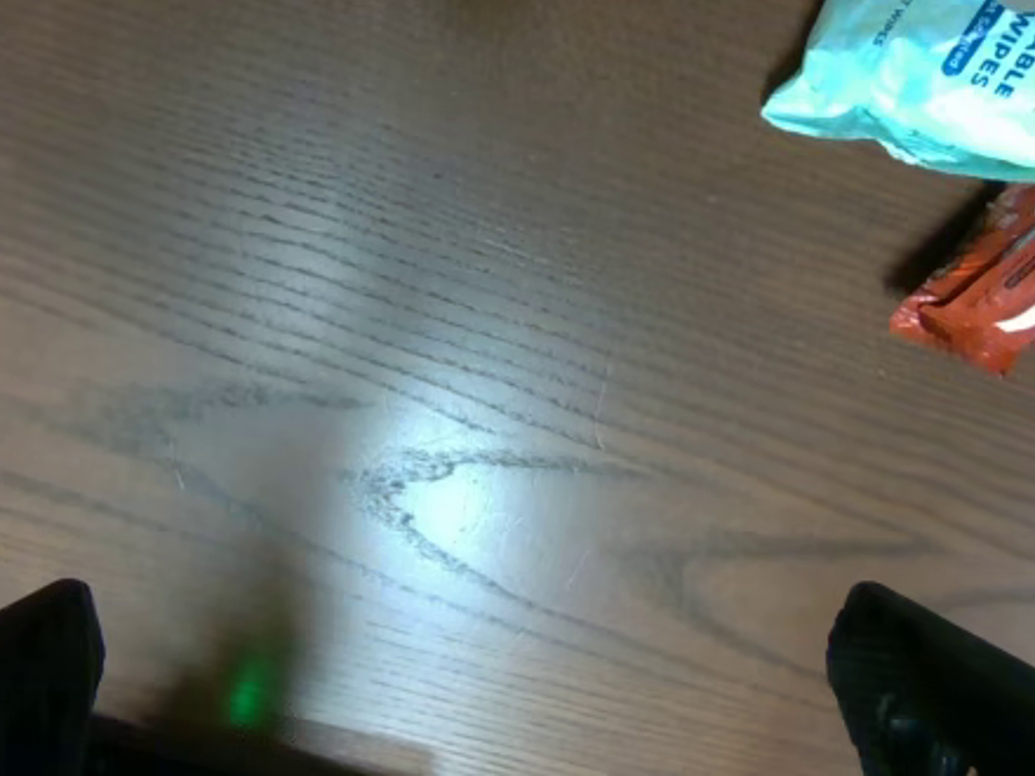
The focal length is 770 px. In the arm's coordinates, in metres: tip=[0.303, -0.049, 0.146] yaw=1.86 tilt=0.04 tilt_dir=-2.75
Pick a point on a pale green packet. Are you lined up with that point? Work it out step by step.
Pale green packet: at (982, 85)
Where the gripper would land: (462, 255)
Offset right in the image ≈ 0.126 m
Offset up in the image ≈ 0.056 m
Image right, in the arm's axes = (cos(yaw), sin(yaw)) = (cos(1.86), sin(1.86)) = (-0.285, 0.958)
Image up, in the arm's axes = (-sin(yaw), cos(yaw)) = (-0.958, -0.285)
Move = offset right × image right + offset up × image up = 0.126 × (-0.285, 0.958) + 0.056 × (-0.958, -0.285) = (-0.090, 0.105) m
Goal = tip + move = (0.303, -0.049) + (-0.090, 0.105) = (0.213, 0.056) m
Length of the move = √((-0.090)² + 0.105²) = 0.138 m
Lined up (within 0.02 m)? 0.138 ≥ 0.02, so no
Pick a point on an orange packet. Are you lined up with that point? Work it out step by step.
Orange packet: at (991, 302)
Where the gripper would land: (462, 255)
Offset right in the image ≈ 0.157 m
Offset up in the image ≈ -0.006 m
Image right, in the arm's axes = (cos(yaw), sin(yaw)) = (cos(1.86), sin(1.86)) = (-0.285, 0.958)
Image up, in the arm's axes = (-sin(yaw), cos(yaw)) = (-0.958, -0.285)
Move = offset right × image right + offset up × image up = 0.157 × (-0.285, 0.958) + (-0.006) × (-0.958, -0.285) = (-0.039, 0.152) m
Goal = tip + move = (0.303, -0.049) + (-0.039, 0.152) = (0.264, 0.103) m
Length of the move = √((-0.039)² + 0.152²) = 0.157 m
Lined up (within 0.02 m)? 0.157 ≥ 0.02, so no
